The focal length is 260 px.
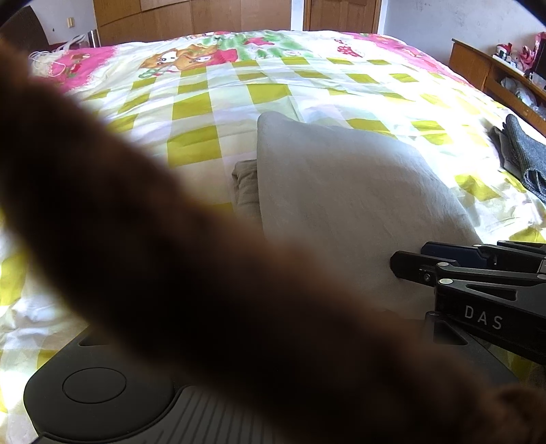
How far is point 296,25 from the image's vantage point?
1.84m

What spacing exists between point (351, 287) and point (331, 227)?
0.146 ft

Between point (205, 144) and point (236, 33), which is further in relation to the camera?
point (236, 33)

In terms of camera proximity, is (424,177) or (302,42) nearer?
(424,177)

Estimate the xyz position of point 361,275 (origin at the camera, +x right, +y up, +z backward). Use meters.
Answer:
(0.056, -0.025, -0.156)

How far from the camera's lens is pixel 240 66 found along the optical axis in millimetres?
442

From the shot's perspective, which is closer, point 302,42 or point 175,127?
point 175,127

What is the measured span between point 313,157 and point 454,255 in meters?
0.13

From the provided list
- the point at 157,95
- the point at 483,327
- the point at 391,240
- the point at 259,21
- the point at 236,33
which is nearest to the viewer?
the point at 483,327

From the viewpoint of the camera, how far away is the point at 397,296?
148 millimetres

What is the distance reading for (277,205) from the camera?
6.78 inches

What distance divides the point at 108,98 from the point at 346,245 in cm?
53.3

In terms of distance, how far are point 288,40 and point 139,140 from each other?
2.173 ft

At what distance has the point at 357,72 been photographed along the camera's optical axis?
0.45m

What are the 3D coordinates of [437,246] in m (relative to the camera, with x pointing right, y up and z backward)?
(0.116, -0.007, -0.154)

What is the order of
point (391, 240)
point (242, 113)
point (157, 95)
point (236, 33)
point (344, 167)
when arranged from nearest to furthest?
point (391, 240) → point (344, 167) → point (242, 113) → point (157, 95) → point (236, 33)

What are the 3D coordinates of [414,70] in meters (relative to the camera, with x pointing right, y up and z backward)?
(0.379, 0.448, -0.502)

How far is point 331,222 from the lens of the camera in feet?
0.57

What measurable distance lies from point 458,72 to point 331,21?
68.65 inches

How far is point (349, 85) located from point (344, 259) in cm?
37.4

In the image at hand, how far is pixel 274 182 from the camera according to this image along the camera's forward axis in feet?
0.59

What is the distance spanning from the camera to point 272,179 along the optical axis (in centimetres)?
18.1

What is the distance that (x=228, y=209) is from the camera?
19.6 centimetres
